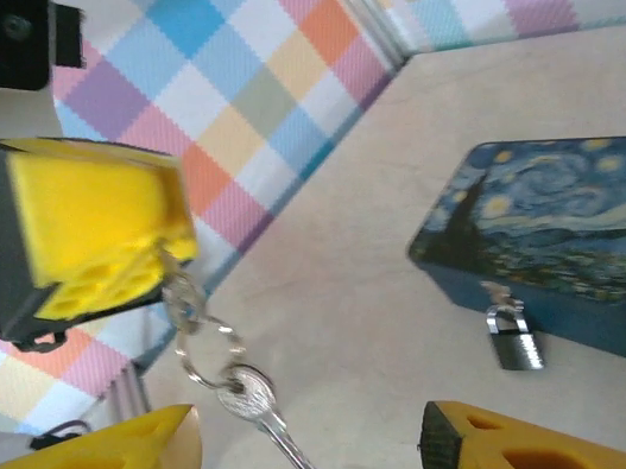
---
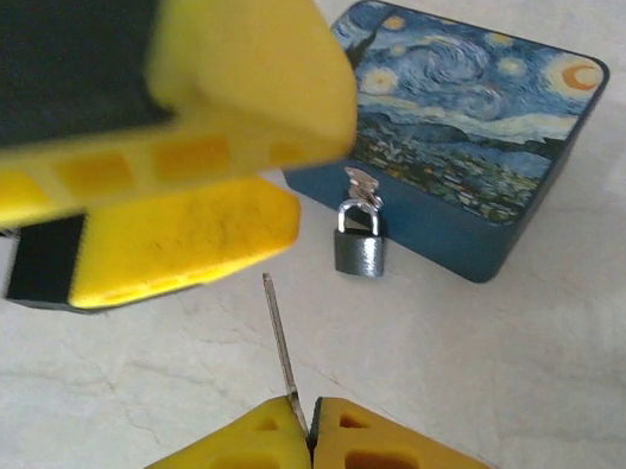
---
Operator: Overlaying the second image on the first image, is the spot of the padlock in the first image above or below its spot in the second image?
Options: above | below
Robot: below
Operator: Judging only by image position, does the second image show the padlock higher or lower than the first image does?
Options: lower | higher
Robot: higher
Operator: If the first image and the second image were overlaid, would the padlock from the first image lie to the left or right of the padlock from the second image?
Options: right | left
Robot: right
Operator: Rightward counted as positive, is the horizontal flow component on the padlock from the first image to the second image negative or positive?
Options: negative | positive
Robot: negative
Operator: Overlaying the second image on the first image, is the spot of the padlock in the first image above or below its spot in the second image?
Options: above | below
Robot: below
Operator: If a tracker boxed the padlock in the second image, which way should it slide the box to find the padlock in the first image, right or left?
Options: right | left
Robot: right
